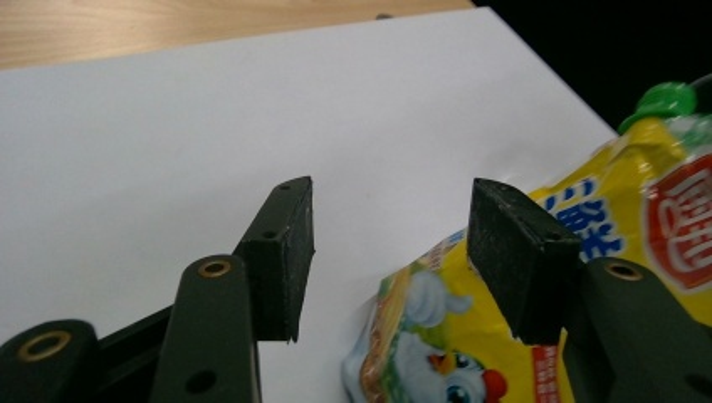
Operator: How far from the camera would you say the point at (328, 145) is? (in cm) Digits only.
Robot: 30.2
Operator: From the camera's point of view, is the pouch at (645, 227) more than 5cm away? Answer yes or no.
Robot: yes
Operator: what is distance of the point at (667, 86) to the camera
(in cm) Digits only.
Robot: 14.1
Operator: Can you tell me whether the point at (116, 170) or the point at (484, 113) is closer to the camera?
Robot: point at (116, 170)
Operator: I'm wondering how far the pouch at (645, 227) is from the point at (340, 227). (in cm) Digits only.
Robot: 18.1
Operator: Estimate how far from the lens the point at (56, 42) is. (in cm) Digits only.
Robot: 26.8
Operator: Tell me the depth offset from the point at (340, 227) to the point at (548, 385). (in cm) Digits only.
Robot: -13.8
